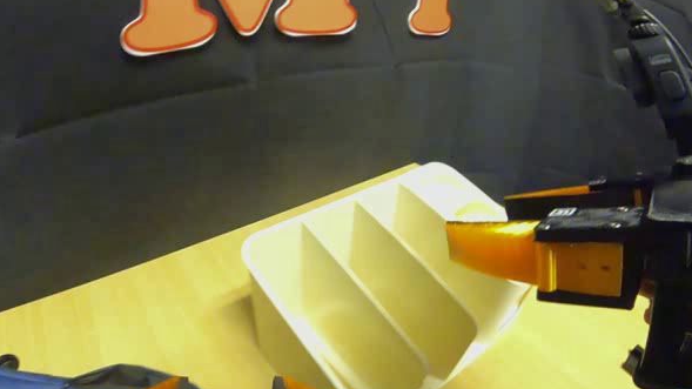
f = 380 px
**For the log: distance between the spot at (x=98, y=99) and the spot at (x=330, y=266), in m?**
0.374 m

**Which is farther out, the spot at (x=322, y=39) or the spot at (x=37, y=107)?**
the spot at (x=322, y=39)

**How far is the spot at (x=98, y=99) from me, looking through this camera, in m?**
0.382 m

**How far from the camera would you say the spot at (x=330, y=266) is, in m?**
0.437 m

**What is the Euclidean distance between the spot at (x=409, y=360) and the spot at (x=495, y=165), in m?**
1.010 m

